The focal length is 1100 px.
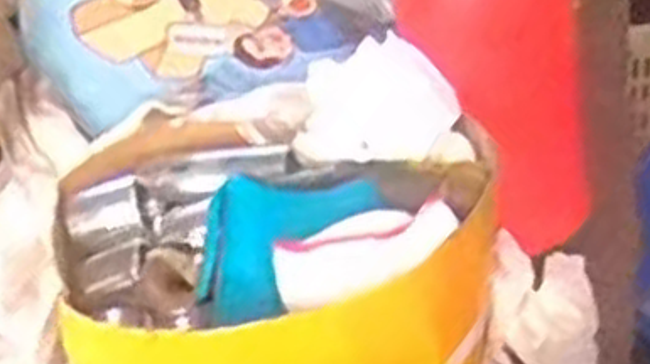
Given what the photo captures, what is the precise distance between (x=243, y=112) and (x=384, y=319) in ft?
0.48

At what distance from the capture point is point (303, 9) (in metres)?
0.63

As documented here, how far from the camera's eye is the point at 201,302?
16.93 inches

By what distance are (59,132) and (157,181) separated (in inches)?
2.34

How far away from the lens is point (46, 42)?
590 millimetres

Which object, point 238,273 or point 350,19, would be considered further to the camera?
point 350,19

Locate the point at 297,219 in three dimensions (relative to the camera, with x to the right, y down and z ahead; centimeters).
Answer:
(-1.0, 1.5, 43.2)

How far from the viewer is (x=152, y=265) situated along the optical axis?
0.45m

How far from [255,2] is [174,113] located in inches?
5.57

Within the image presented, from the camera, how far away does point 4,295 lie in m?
0.50

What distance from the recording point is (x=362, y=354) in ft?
1.30

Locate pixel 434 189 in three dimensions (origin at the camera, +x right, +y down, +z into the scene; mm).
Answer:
(44, 3, 439)

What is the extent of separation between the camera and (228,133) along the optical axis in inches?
19.69

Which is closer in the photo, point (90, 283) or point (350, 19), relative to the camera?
point (90, 283)

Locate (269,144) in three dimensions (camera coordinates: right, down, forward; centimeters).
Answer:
(-2.4, -1.7, 49.0)

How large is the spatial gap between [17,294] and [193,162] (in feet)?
0.33

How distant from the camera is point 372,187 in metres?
0.43

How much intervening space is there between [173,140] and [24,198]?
0.07 meters

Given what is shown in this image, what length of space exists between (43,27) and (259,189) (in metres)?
0.21

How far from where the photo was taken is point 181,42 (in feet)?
2.00
